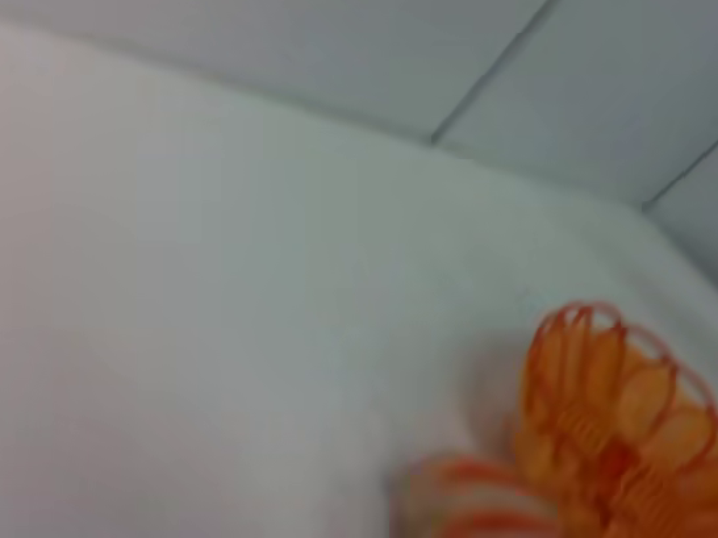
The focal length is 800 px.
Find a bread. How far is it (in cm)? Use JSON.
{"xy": [475, 501], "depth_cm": 25.1}
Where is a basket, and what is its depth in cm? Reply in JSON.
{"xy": [639, 433], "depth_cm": 40.8}
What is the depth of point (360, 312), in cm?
35.9
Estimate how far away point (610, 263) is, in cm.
68.0
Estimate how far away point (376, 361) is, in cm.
33.6
